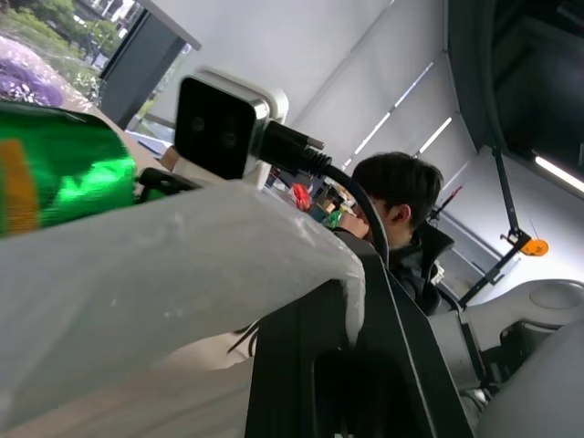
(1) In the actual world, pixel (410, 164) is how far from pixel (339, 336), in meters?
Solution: 0.973
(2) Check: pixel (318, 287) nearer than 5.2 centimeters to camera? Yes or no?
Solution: No.
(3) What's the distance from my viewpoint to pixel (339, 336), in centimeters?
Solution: 6.0
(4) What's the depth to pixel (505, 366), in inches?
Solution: 10.3
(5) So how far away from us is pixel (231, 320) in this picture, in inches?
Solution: 2.8
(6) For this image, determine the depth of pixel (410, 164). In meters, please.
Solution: 0.966
